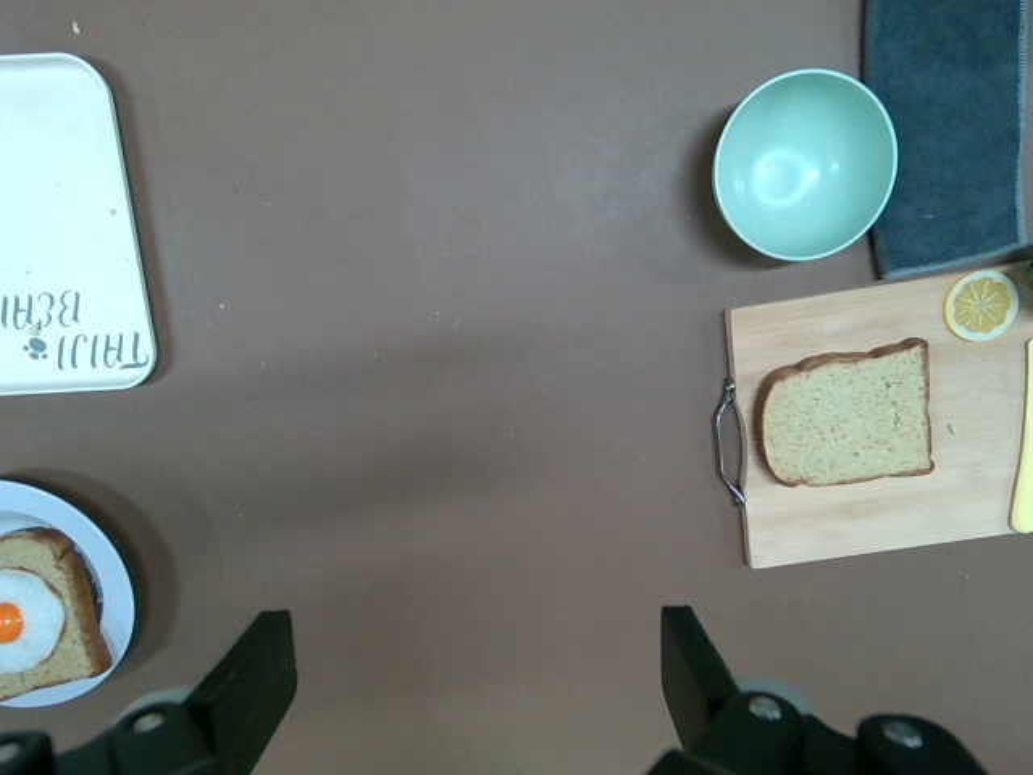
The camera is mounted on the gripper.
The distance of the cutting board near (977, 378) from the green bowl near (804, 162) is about 23.7 cm.
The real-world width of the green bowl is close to 12.9 cm.
